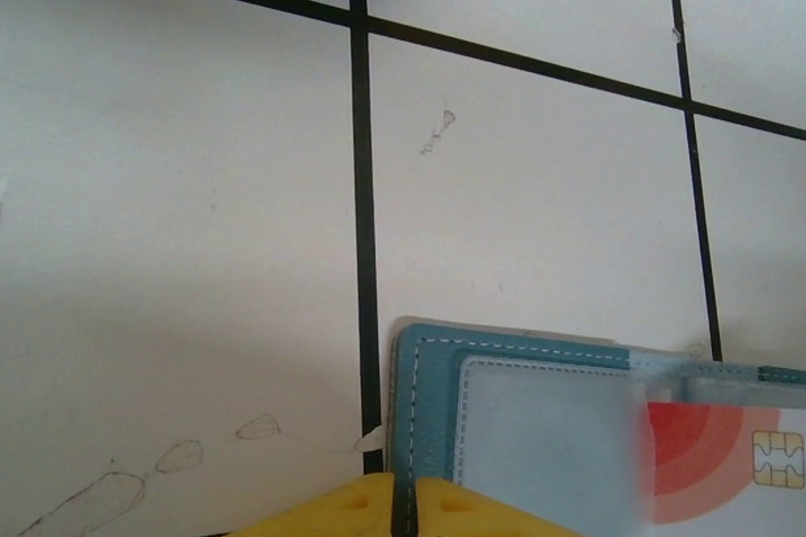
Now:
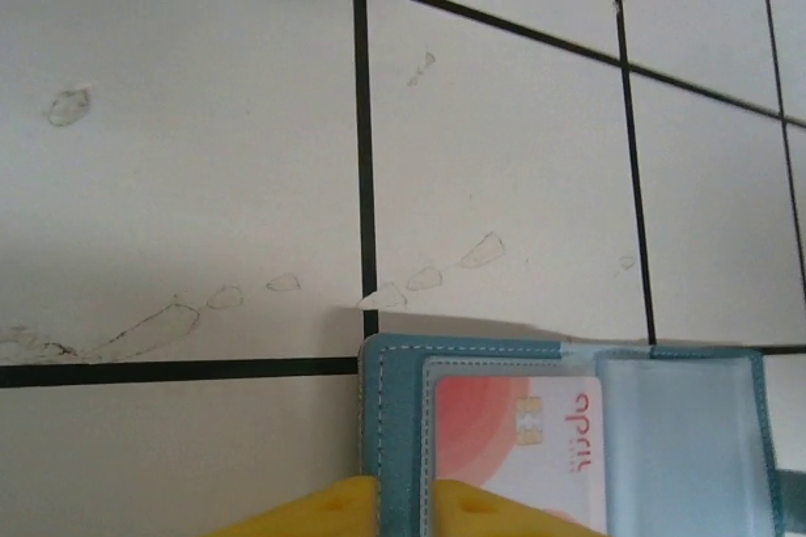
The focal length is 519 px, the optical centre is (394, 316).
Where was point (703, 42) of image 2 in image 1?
[781, 69]
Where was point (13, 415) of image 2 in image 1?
out of view
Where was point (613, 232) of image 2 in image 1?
[678, 315]
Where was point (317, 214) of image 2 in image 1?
[303, 332]
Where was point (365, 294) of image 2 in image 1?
[366, 430]
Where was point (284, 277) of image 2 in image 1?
[259, 420]
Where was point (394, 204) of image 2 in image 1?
[404, 309]
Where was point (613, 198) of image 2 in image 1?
[677, 272]
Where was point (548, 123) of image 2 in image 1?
[597, 186]
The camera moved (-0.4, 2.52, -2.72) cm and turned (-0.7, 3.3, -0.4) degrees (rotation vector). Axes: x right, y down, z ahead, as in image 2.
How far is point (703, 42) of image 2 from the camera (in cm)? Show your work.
Same point in image 1: (781, 69)
Lens distortion: small
Corrected for the turn = (781, 69) rotated by (0.7, -3.3, 0.4) degrees = (740, 74)
Parallax in x = 740 − 703 = 37 px
Pixels from centre = 740 − 394 = 346 px
Depth = (focal length × move right − pixels from centre × move ahead) / parallax = (519 × (-0.4) − 346 × (-2.72)) / 37 = (-207.6 − (-941.12)) / 37 = 733.52 / 37 = 19.8 cm
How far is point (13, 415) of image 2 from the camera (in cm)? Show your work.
Same point in image 1: out of view, so can't triangulate
Depth by eye ≈ 9.0 cm
